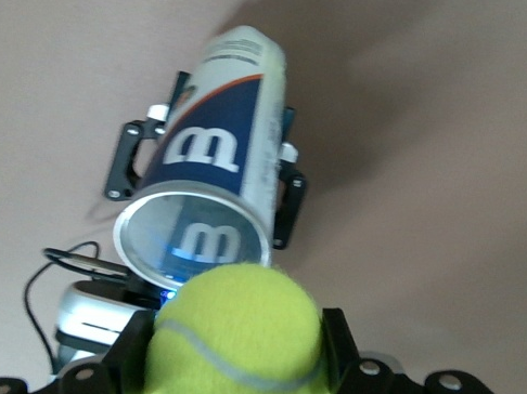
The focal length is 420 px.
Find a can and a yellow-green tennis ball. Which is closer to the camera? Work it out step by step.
Can: at (202, 211), depth ≈ 19.6 cm
Yellow-green tennis ball: at (235, 363), depth ≈ 12.3 cm
Depths: 12.3 < 19.6
Answer: yellow-green tennis ball
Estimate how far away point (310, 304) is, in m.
0.148
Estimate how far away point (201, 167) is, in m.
0.185
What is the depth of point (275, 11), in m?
0.328
